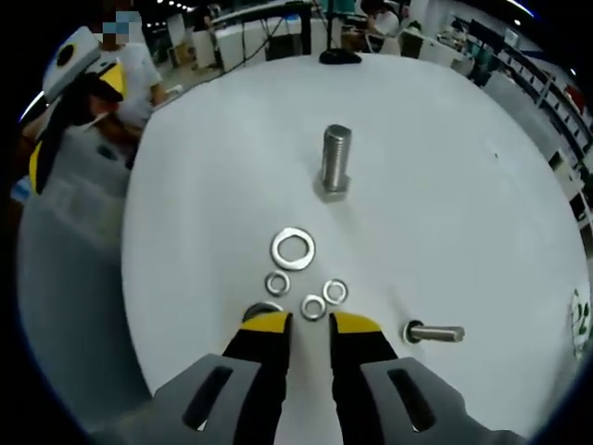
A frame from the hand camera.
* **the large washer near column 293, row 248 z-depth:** 152 millimetres
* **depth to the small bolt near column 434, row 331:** 88 millimetres
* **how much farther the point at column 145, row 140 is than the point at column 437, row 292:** 122 millimetres
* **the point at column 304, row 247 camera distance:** 152 millimetres
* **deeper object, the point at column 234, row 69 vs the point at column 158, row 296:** The point at column 234, row 69
